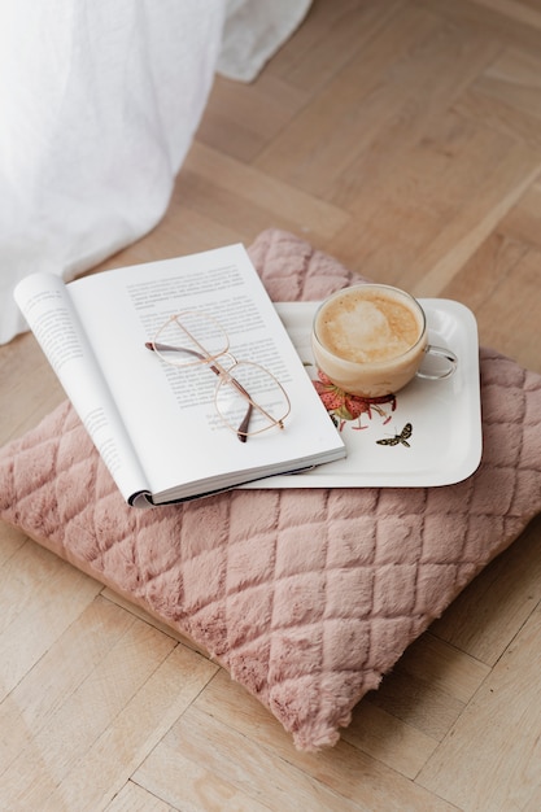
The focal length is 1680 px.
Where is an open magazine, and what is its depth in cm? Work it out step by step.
Position in the image: (178, 383)
Edges: (25, 279), (328, 461)
Apparent span = sqrt((328 - 25)^2 + (461 - 279)^2) = 353 px
Actual span: about 29.2 cm
Distance = focal length * actual span / apparent span = 1680 * 29.2 / 353 = 139.0 cm
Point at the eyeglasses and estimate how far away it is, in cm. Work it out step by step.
Position in the image: (235, 376)
Edges: (168, 319), (283, 427)
Apparent span = sqrt((283 - 168)^2 + (427 - 319)^2) = 158 px
Actual span: about 13.1 cm
Distance = focal length * actual span / apparent span = 1680 * 13.1 / 158 = 139.3 cm
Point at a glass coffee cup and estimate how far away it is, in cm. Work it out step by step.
Position in the image: (375, 341)
Edges: (313, 322), (456, 366)
Apparent span = sqrt((456 - 313)^2 + (366 - 322)^2) = 150 px
Actual span: about 12.2 cm
Distance = focal length * actual span / apparent span = 1680 * 12.2 / 150 = 136.6 cm
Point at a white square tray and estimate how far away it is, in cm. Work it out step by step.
Position in the image: (413, 405)
Edges: (252, 488), (478, 361)
Apparent span = sqrt((478 - 252)^2 + (488 - 361)^2) = 259 px
Actual span: about 21.1 cm
Distance = focal length * actual span / apparent span = 1680 * 21.1 / 259 = 136.9 cm
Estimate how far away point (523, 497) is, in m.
1.379
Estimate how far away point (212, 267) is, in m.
1.471
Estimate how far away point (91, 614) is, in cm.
140.6
